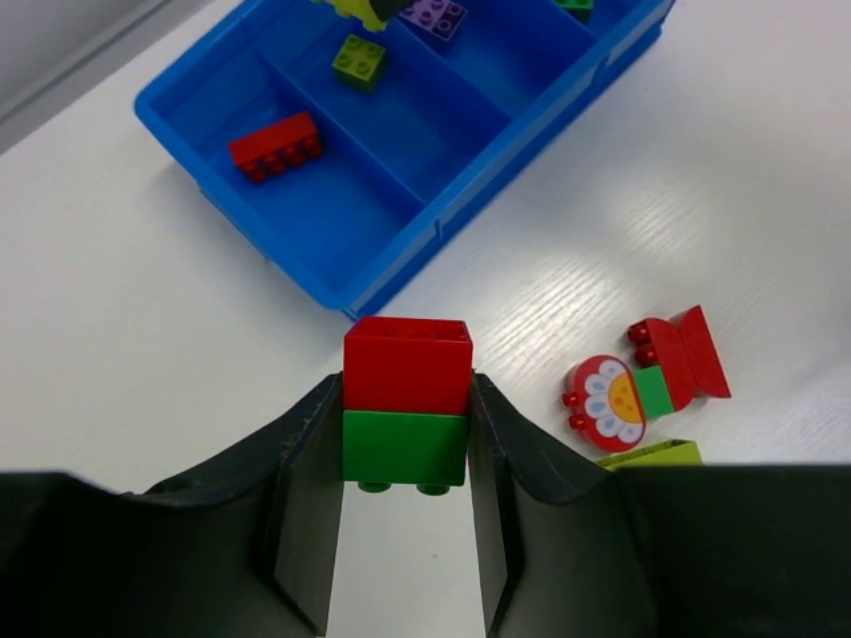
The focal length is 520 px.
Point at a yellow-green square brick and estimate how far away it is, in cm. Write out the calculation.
Pixel: (359, 60)
Edge pixels: (348, 85), (370, 41)
Span in pixels = √((370 - 348)² + (85 - 41)²) = 49 px
Actual span ≈ 3.6 cm
Depth = focal length × actual span / span in pixels = 520 × 3.6 / 49 = 38.2 cm
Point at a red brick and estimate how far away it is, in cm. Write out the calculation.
Pixel: (277, 146)
Edge pixels: (235, 166), (317, 131)
Span in pixels = √((317 - 235)² + (166 - 131)²) = 89 px
Actual span ≈ 6.4 cm
Depth = focal length × actual span / span in pixels = 520 × 6.4 / 89 = 37.4 cm
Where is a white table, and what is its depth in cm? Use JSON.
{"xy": [120, 332], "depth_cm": 39.2}
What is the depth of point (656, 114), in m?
0.40
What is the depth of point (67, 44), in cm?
43.9
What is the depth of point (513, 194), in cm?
39.5
